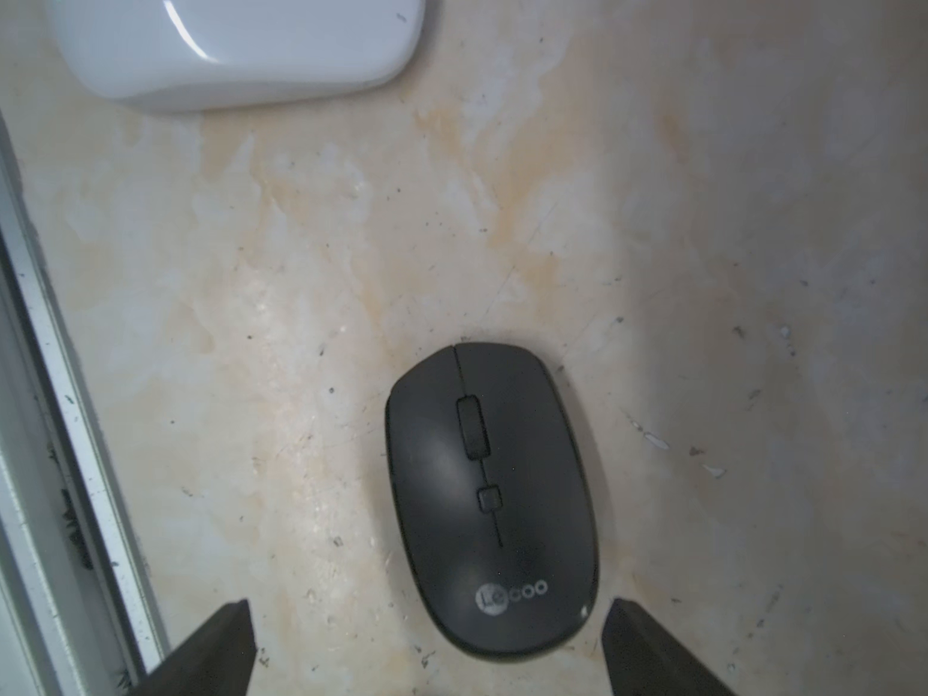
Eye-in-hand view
**Which way along the image's horizontal axis does the white mouse @ (166, 56) need to go to meet the matte black mouse @ (489, 487)? Reply with left or right.**
right

**Is the width of the matte black mouse @ (489, 487) larger than 1.5 in?**
yep

**Using the matte black mouse @ (489, 487) as the origin, is the white mouse @ (166, 56) up or down along the image's vertical axis?**
up

